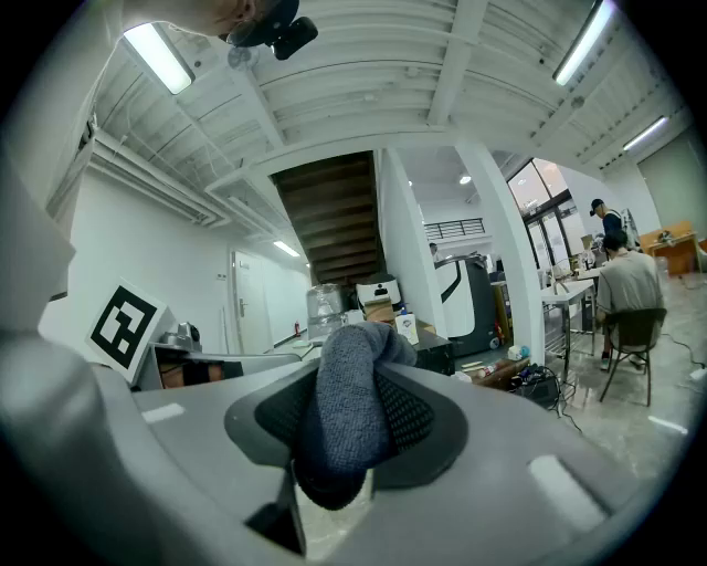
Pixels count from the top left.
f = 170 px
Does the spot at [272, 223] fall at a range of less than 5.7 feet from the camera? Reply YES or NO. NO
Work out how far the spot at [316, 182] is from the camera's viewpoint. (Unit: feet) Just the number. 7
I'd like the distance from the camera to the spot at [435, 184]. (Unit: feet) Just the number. 20
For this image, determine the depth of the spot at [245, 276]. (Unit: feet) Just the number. 9
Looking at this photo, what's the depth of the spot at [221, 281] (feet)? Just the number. 8
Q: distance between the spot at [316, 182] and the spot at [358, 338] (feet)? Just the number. 8
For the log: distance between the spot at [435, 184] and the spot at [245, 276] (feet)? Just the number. 25
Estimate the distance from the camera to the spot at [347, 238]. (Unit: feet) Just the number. 9
